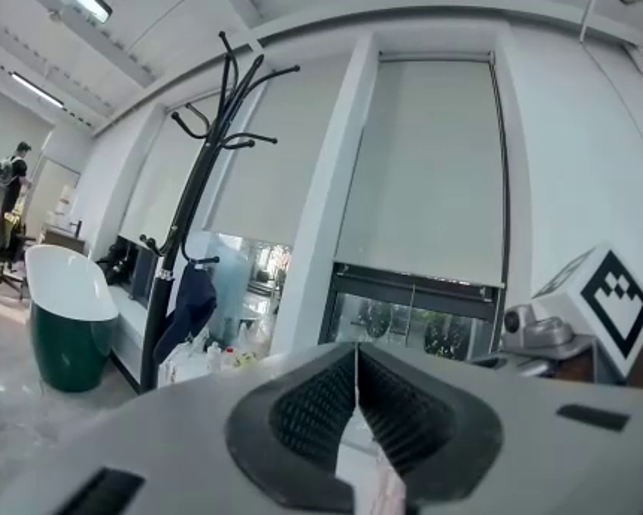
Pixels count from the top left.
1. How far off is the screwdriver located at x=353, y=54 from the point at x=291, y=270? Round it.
I can't tell, because I don't see any screwdriver.
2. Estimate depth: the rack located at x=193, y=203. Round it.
about 58cm
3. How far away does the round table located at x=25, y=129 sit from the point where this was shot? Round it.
This image doesn't seem to have a round table in it.
